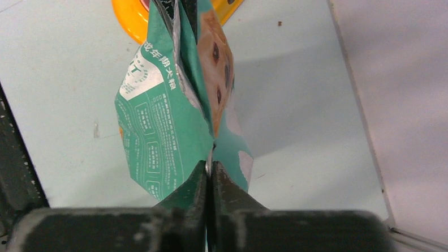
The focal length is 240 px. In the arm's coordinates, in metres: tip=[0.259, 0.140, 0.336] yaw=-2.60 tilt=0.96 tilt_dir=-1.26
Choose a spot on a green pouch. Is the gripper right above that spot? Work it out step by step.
Green pouch: pixel (175, 107)
Where the gripper would land: (159, 152)
Error right in the image: about -0.011 m (measured parallel to the ground, though from here the point appears right of the landing spot)
Error up in the image: about 0.043 m
Image right, in the arm's axes = (cos(yaw), sin(yaw)) = (cos(-2.60), sin(-2.60)) = (-0.857, -0.516)
Image up, in the arm's axes = (-sin(yaw), cos(yaw)) = (0.516, -0.857)
Move = error right * image right + error up * image up = -0.011 * (-0.857, -0.516) + 0.043 * (0.516, -0.857) = (0.032, -0.031) m
Target = tip + move = (0.259, 0.140) + (0.032, -0.031) = (0.291, 0.109) m
Distance to move = sqrt(0.032^2 + (-0.031)^2) = 0.045 m
Lined up (within 0.02 m)? 0.045 >= 0.02, so no
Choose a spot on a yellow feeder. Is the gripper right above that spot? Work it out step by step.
Yellow feeder: pixel (135, 18)
Where the gripper would land: (159, 152)
Error right in the image: about -0.044 m
Error up in the image: about 0.240 m
Image right, in the arm's axes = (cos(yaw), sin(yaw)) = (cos(-2.60), sin(-2.60)) = (-0.857, -0.516)
Image up, in the arm's axes = (-sin(yaw), cos(yaw)) = (0.516, -0.857)
Move = error right * image right + error up * image up = -0.044 * (-0.857, -0.516) + 0.240 * (0.516, -0.857) = (0.162, -0.183) m
Target = tip + move = (0.259, 0.140) + (0.162, -0.183) = (0.421, -0.043) m
Distance to move = sqrt(0.162^2 + (-0.183)^2) = 0.244 m
Lined up (within 0.02 m)? 0.244 >= 0.02, so no
